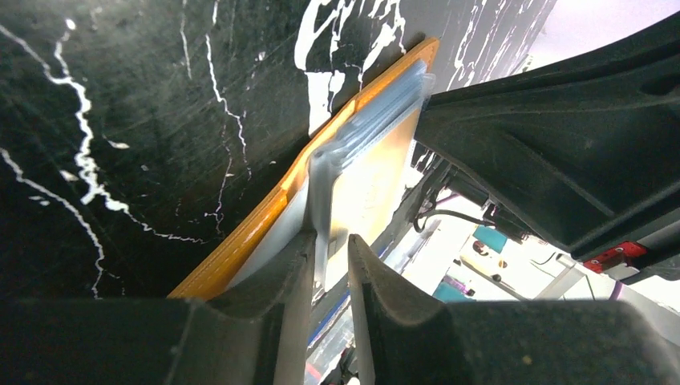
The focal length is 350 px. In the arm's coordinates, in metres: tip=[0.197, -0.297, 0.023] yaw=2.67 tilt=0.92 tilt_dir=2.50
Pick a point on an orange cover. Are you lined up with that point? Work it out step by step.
Orange cover: at (204, 284)
Where the gripper would land if it went straight down: (310, 224)
Gap right in the picture ≈ -0.047 m
Gap up in the picture ≈ 0.044 m, ignoring height (the point only appears below the landing spot because of the viewpoint)
Picture right, in the arm's axes = (cos(yaw), sin(yaw)) = (cos(2.67), sin(2.67)) = (-0.891, 0.454)
Picture up, in the arm's axes = (-sin(yaw), cos(yaw)) = (-0.454, -0.891)
Move = gap right · picture right + gap up · picture up = -0.047 · (-0.891, 0.454) + 0.044 · (-0.454, -0.891) = (0.022, -0.061) m
Target = tip + move = (0.197, -0.297) + (0.022, -0.061) = (0.219, -0.358) m
Distance to move = √(0.022² + (-0.061)²) = 0.065 m
Lined up (within 0.02 m)? 0.065 ≥ 0.02, so no
